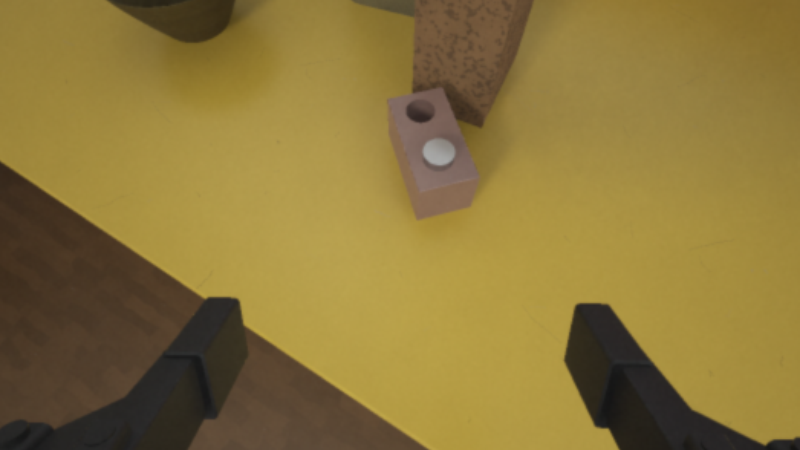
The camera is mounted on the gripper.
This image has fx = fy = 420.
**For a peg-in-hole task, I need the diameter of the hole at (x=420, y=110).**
2 cm

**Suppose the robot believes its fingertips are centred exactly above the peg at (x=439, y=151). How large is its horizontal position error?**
13 cm

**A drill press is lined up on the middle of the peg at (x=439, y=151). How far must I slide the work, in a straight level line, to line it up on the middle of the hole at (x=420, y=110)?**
4 cm

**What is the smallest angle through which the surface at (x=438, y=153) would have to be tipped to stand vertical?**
90°

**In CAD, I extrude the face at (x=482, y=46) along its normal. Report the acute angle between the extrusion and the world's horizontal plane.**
0°

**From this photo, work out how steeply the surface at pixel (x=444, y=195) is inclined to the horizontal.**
90°

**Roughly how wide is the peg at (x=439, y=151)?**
2 cm

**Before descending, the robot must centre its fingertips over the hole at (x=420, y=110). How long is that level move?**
16 cm

